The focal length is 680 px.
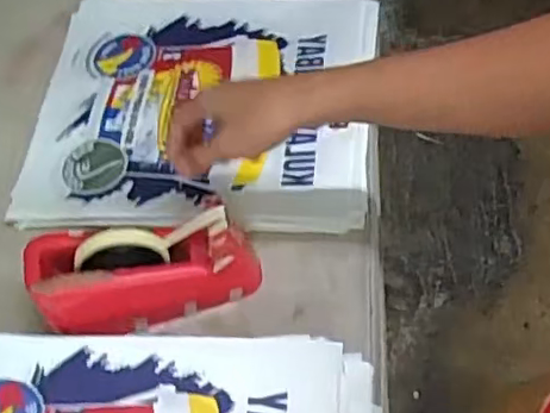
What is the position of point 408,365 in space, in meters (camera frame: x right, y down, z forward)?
(0.282, 0.336, 1.415)

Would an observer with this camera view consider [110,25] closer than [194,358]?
No

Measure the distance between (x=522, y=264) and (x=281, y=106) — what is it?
1.16 m

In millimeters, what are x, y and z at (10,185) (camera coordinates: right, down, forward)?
(-308, -24, 807)

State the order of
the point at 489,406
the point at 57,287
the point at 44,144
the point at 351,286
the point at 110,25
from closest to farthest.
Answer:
the point at 57,287 < the point at 351,286 < the point at 44,144 < the point at 110,25 < the point at 489,406

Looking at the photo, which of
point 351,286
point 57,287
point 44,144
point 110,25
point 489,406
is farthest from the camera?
point 489,406

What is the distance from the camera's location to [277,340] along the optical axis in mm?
614

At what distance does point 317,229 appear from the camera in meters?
0.71

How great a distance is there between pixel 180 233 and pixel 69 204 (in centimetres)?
20.7

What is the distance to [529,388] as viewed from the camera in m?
1.36

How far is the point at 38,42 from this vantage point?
3.214 feet

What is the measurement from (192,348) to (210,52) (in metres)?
0.42

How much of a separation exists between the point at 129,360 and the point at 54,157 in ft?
1.00

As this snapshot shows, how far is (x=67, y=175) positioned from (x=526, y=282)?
1.10 m

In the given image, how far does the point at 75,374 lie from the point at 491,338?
1.06m

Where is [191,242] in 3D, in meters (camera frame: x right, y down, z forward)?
(-0.077, 0.033, 0.629)

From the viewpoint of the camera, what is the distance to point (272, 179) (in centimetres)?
74.4

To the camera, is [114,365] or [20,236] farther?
[20,236]

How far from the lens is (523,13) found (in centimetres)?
259.3

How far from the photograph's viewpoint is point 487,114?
0.47 metres

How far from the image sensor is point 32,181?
2.608ft

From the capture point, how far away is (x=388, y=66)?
49.8 cm
